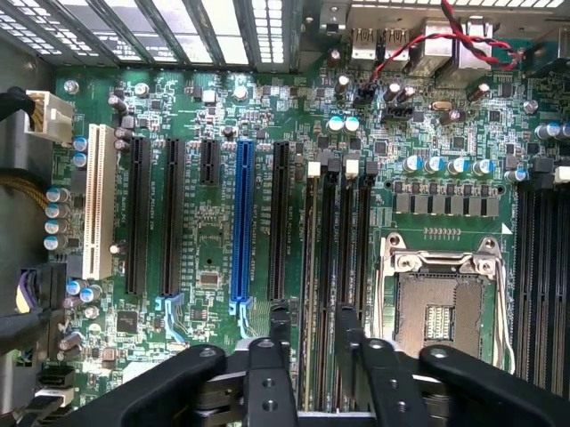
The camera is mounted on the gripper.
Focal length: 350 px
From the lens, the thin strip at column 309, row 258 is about 202 mm away.
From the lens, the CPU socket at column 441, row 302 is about 201 mm away.
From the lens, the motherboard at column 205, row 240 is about 205 mm away.
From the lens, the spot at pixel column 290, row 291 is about 204 mm away.
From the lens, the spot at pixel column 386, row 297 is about 202 mm away.
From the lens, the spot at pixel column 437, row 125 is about 204 mm away.
